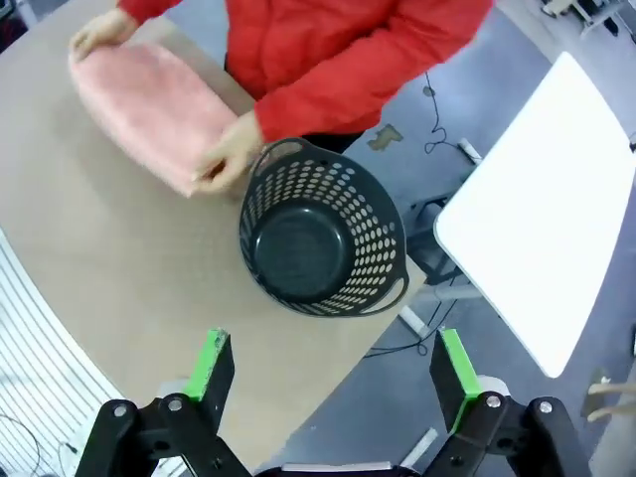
<question>Is the distance from the camera to the surface at column 522, row 104 smaller than the distance from the camera to the surface at column 168, row 343?
(A) No (B) Yes</question>
<answer>(A)</answer>
<question>Which one is deeper in the image, the surface at column 593, row 320 or the surface at column 254, row 219?
(A) the surface at column 254, row 219 (B) the surface at column 593, row 320</question>
<answer>(B)</answer>
<question>Are the camera and the surface at column 189, row 259 separated by more than 20 inches?
(A) Yes (B) No</question>
<answer>(A)</answer>
<question>I want to know how far the surface at column 53, row 109 is from the camera.
(A) 5 inches (B) 24 inches (C) 11 inches</question>
<answer>(B)</answer>
<question>How far is the surface at column 42, row 135 from where the picture was taken?
(A) 14 inches (B) 24 inches (C) 9 inches (D) 39 inches</question>
<answer>(B)</answer>
